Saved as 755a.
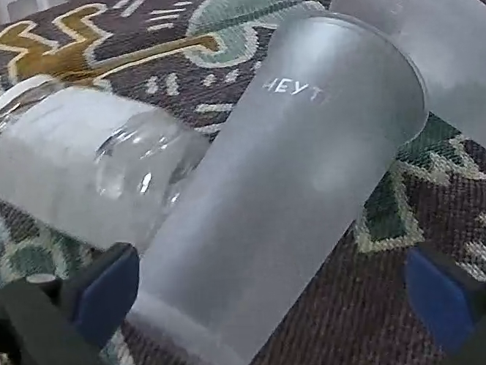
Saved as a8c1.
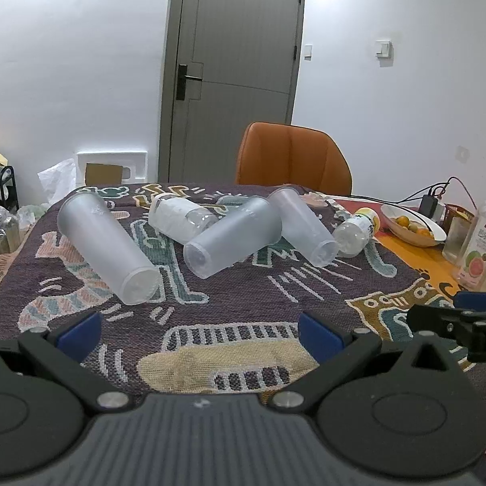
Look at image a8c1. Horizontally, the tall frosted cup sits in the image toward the left.
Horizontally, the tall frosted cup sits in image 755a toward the right.
